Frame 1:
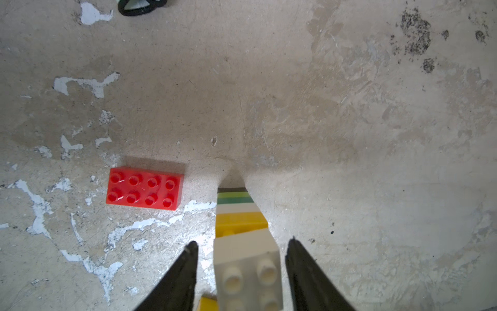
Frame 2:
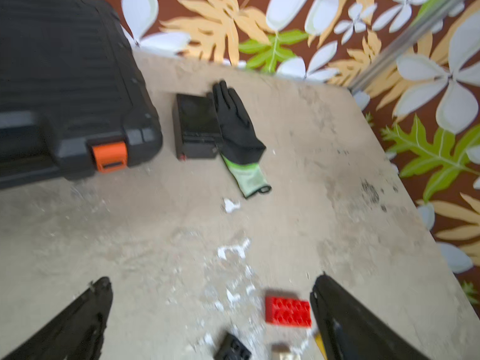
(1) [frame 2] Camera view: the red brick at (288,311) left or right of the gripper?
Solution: right
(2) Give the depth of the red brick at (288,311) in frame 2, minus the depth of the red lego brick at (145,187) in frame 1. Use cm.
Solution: 12.6 cm
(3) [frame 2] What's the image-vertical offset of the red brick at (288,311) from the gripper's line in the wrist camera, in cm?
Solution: down 21.0 cm
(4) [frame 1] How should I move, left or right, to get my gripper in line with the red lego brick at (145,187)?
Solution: left
